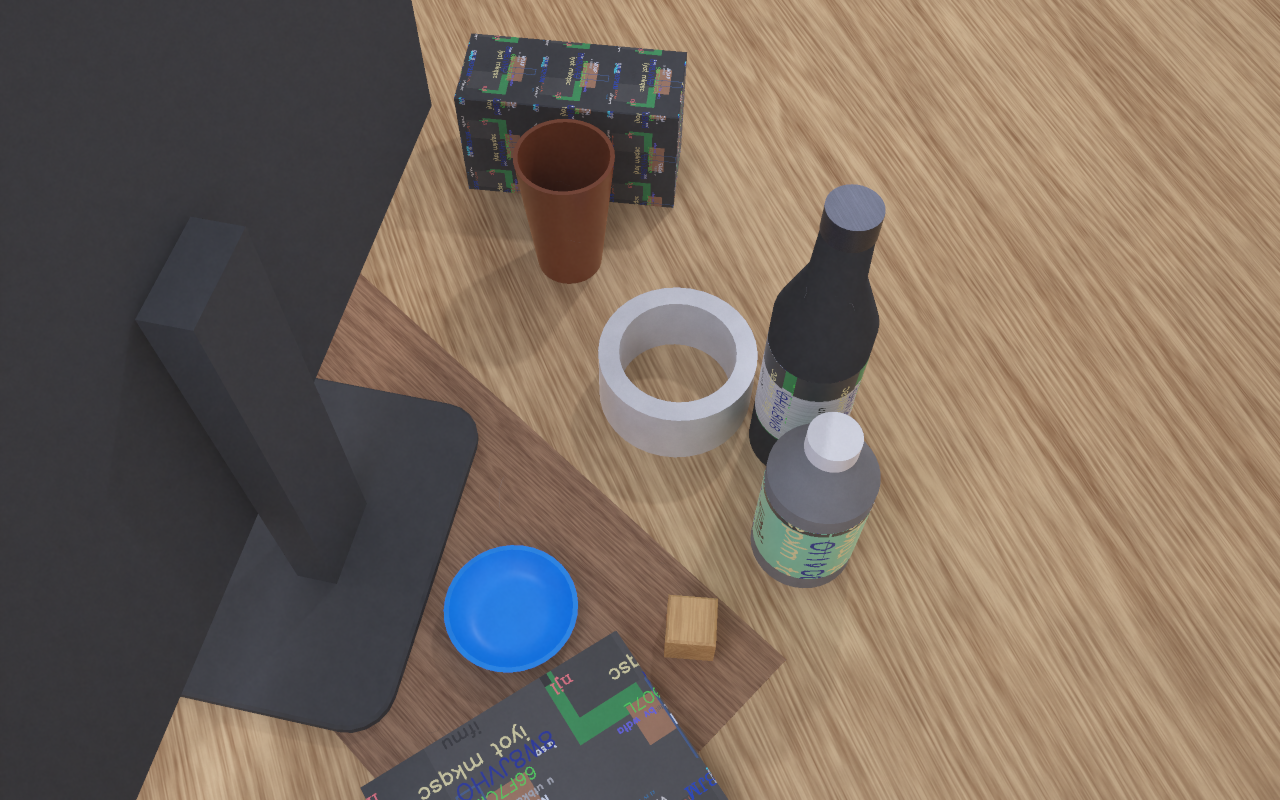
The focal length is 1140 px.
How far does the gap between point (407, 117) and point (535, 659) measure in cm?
35.2

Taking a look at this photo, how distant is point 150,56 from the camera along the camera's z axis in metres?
0.439

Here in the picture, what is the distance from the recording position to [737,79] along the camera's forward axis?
0.930 metres

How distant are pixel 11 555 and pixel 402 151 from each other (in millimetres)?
399

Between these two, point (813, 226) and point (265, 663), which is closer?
point (265, 663)

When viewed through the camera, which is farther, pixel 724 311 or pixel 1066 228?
pixel 1066 228

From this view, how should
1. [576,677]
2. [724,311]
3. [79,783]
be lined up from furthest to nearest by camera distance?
[724,311] → [576,677] → [79,783]

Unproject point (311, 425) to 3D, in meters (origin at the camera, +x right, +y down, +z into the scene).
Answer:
(-0.173, 0.013, 0.601)

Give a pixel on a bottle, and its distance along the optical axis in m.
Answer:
(821, 323), 0.610 m

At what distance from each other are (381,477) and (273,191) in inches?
8.78

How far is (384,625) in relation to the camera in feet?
2.218

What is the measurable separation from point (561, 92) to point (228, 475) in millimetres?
364

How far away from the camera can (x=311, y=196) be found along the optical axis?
61.1 cm

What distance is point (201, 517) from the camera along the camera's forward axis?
55.4 cm

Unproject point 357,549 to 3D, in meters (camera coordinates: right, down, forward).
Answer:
(-0.174, 0.092, 0.701)

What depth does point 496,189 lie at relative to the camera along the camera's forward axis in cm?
86.2

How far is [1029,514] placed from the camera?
73.2 cm

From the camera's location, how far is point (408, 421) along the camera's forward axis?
74.8 centimetres
